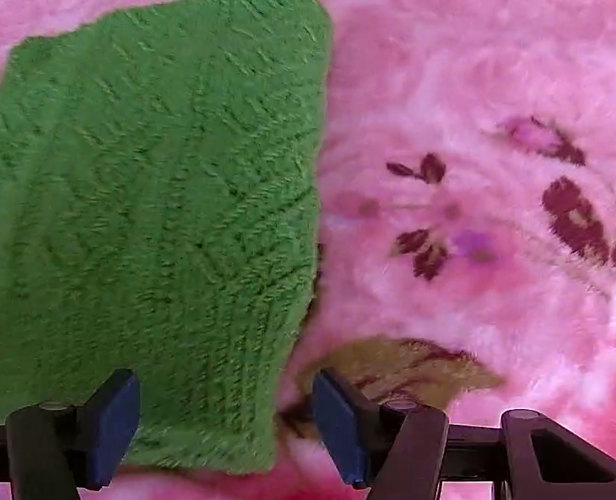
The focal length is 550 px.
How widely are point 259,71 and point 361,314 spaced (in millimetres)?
125

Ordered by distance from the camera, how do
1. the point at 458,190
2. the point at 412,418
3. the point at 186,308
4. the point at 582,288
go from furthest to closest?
the point at 458,190
the point at 582,288
the point at 186,308
the point at 412,418

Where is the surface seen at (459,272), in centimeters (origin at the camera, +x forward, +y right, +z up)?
(23.5, 6.6, -0.9)

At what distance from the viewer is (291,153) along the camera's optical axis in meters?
0.23

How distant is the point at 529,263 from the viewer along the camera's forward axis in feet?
0.77

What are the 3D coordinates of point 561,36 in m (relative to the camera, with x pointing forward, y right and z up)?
(0.343, 0.182, 0.146)

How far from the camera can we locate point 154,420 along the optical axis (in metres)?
0.17

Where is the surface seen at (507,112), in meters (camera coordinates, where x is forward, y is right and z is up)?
(0.298, 0.115, 0.077)

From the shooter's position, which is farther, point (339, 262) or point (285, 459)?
point (339, 262)

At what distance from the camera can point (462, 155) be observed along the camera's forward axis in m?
0.28

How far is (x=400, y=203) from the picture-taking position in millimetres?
264

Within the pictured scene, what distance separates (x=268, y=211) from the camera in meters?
0.21

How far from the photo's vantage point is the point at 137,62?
11.05 inches

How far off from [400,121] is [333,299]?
0.12 meters

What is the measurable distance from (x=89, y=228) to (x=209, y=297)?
0.06 meters

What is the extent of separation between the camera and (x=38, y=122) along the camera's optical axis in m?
0.26

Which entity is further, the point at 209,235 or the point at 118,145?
the point at 118,145

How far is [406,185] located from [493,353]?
9.7 centimetres

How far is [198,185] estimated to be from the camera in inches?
8.49

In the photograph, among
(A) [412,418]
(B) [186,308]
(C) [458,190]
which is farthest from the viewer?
(C) [458,190]

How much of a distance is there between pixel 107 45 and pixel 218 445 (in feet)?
0.79

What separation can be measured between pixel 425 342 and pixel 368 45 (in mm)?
222

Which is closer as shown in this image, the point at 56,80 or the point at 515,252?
the point at 515,252
